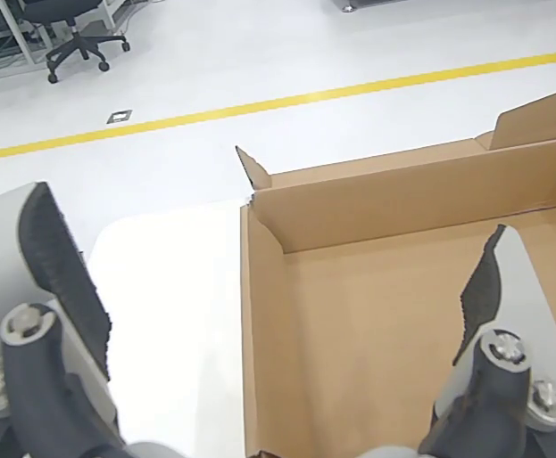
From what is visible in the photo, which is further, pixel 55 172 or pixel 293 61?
pixel 293 61

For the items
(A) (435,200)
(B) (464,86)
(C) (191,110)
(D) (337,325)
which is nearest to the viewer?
(D) (337,325)

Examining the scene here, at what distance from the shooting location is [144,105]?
2348mm

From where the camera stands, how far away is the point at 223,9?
327.8 centimetres

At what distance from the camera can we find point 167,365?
0.356 m

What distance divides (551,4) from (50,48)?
3457 mm

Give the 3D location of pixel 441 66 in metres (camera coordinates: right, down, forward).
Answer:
(0.831, -0.827, 2.127)

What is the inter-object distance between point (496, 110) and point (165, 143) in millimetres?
1489

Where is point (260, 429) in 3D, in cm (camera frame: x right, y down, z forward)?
(-1.0, 10.7, 23.2)

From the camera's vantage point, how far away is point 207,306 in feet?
1.309

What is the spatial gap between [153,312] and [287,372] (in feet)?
0.535

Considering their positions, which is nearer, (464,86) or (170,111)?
(464,86)

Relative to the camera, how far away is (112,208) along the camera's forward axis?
5.678 ft

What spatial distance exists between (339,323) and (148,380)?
0.162m

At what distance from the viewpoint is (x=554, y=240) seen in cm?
37.5

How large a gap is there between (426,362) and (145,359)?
0.225 meters

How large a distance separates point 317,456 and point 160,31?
11.400 feet

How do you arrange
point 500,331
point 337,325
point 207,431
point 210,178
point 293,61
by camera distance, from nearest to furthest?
1. point 500,331
2. point 207,431
3. point 337,325
4. point 210,178
5. point 293,61

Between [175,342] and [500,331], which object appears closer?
[500,331]

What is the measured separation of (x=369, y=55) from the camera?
2.321 metres

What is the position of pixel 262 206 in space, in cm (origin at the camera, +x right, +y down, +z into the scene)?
(-1.4, -2.1, 39.8)

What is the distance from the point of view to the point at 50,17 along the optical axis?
8.602ft

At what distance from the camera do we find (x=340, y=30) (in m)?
2.616
